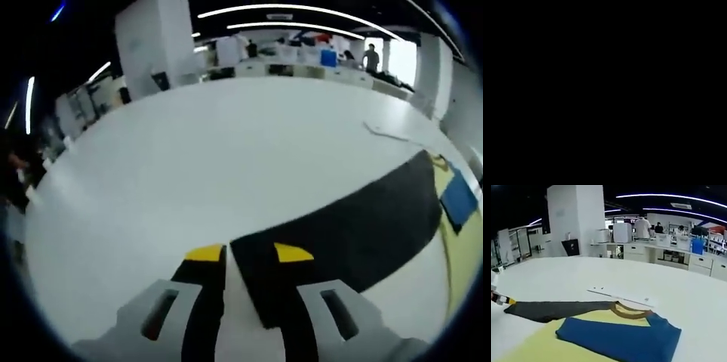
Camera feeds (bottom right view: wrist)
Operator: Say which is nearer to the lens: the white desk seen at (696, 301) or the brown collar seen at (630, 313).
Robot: The brown collar
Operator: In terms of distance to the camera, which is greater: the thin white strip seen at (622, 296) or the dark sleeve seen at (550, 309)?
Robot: The thin white strip
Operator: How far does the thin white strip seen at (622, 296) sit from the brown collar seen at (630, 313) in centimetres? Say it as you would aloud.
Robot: Twelve centimetres
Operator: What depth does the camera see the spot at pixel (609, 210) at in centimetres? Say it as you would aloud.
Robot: Six hundred sixty-two centimetres
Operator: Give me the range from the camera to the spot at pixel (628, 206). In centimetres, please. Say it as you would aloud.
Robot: Six hundred thirty-eight centimetres
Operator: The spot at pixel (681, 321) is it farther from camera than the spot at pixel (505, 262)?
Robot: No
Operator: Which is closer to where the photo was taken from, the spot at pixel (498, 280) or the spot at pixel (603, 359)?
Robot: The spot at pixel (603, 359)
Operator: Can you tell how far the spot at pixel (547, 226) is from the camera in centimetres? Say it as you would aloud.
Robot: Three hundred twenty centimetres
